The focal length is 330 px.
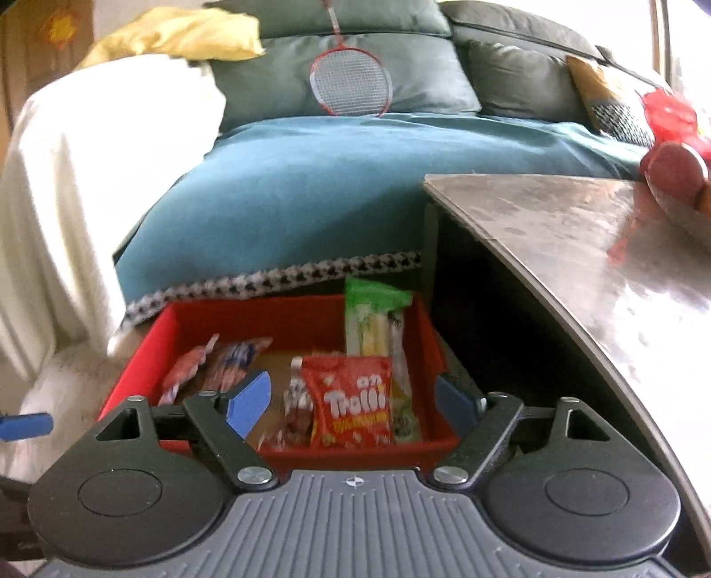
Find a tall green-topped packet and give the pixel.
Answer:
(378, 323)

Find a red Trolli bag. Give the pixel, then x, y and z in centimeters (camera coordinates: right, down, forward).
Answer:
[351, 403], at (-0.2, 8.2, 26.1)

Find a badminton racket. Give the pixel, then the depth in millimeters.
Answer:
(351,82), 713 millimeters

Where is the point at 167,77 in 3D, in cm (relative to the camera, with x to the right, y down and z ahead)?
(-31.3, -37.4, 39.5)

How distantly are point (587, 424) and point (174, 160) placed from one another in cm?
54.6

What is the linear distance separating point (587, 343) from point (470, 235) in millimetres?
149

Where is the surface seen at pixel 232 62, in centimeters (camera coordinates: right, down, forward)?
(-31.4, -61.5, 65.0)

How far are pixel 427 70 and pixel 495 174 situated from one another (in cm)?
66.1

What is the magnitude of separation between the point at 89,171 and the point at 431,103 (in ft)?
2.722

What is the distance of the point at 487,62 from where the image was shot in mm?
840

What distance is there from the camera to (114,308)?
28.7cm

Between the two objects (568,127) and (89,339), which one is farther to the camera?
(568,127)

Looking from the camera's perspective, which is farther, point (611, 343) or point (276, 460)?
point (276, 460)

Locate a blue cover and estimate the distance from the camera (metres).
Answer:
(311, 187), 0.334 metres

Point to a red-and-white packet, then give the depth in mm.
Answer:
[182, 366], 295 mm

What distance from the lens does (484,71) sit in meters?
0.852

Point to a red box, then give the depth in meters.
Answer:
(285, 318), 0.344 meters

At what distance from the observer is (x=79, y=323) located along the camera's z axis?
35.8 cm

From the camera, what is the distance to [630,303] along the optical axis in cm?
16.0

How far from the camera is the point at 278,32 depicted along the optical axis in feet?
2.264

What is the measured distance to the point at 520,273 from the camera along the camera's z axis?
0.193 meters

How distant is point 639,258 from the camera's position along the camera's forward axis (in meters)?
0.203

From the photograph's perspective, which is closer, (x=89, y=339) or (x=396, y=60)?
(x=89, y=339)
